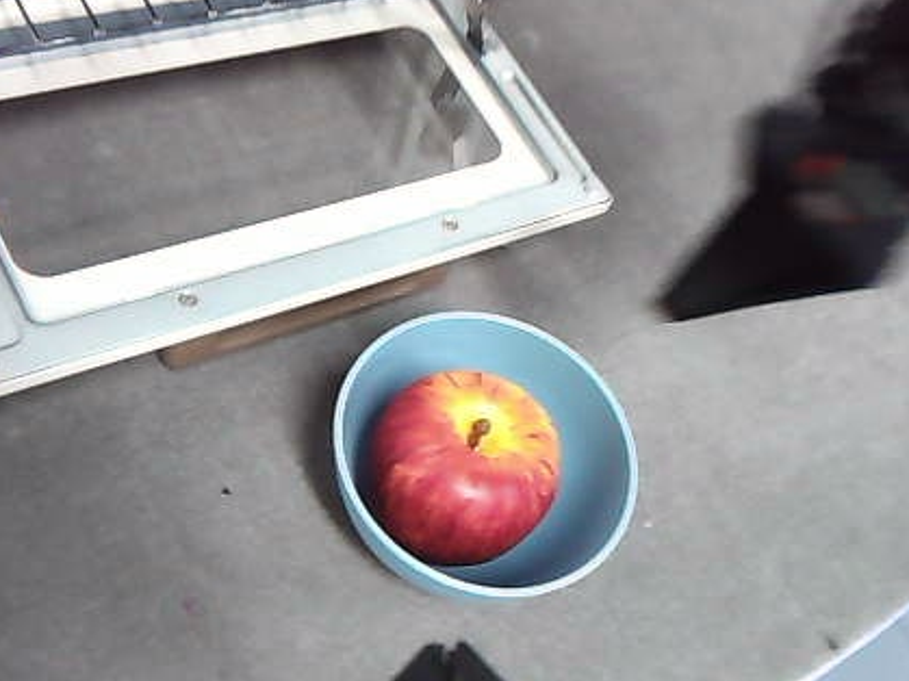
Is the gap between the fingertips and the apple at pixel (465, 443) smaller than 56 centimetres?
yes
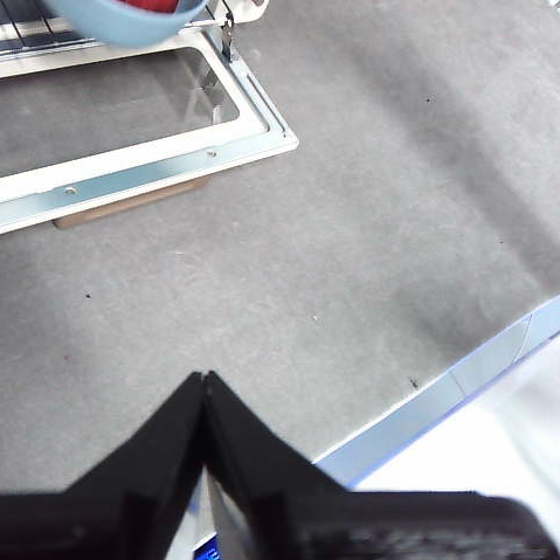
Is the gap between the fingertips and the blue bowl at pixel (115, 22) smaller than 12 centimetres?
no
